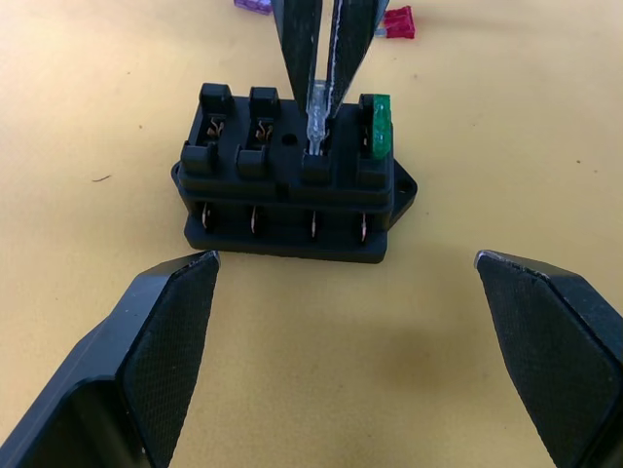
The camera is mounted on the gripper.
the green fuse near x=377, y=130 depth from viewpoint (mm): 104
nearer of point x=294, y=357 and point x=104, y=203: point x=294, y=357
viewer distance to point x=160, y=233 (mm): 133
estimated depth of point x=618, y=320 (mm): 64
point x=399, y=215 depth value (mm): 131
